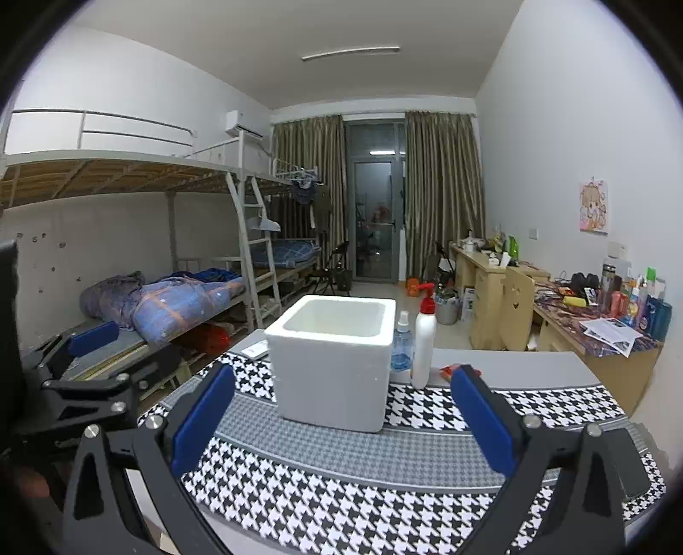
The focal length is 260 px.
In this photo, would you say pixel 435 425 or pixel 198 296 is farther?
pixel 198 296

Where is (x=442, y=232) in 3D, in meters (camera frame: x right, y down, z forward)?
(1.471, -0.859, 3.590)

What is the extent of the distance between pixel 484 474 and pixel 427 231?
145.89 inches

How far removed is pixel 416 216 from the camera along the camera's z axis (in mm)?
3617

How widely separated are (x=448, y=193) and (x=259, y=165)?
2.924 metres

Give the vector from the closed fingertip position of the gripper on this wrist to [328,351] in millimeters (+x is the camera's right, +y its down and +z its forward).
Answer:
(-19, 41, 198)

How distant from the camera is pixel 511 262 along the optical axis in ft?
5.775

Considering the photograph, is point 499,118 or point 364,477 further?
point 499,118

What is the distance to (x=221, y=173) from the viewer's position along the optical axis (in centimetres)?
180.0

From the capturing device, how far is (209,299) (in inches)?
61.98

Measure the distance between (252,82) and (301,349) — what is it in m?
4.000

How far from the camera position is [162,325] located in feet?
3.706

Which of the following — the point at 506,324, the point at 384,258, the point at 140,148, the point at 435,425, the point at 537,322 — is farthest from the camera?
the point at 384,258

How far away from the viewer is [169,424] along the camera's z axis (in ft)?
0.215

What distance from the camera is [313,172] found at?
3627 millimetres

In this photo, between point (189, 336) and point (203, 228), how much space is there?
1.501 metres

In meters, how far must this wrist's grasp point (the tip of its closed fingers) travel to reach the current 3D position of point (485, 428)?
0.076

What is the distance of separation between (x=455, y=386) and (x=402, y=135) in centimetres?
428.0

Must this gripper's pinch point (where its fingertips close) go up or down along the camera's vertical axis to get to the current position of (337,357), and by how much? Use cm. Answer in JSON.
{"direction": "down", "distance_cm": 4.9}

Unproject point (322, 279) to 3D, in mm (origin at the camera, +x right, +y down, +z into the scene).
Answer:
(-264, -157, 3570)

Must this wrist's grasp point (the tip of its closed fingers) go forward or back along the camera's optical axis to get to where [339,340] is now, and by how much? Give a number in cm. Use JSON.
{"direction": "forward", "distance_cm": 19.4}

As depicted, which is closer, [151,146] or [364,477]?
[364,477]

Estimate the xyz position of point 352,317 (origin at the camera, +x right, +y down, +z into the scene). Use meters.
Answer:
(0.019, 0.048, 0.479)

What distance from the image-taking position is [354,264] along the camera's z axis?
13.886ft

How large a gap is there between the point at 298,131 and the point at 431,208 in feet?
8.170

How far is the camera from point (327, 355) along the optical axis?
0.330 metres

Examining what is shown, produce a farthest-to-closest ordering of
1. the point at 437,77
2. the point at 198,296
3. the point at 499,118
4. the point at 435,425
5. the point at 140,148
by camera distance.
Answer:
the point at 437,77 > the point at 499,118 > the point at 140,148 > the point at 198,296 > the point at 435,425
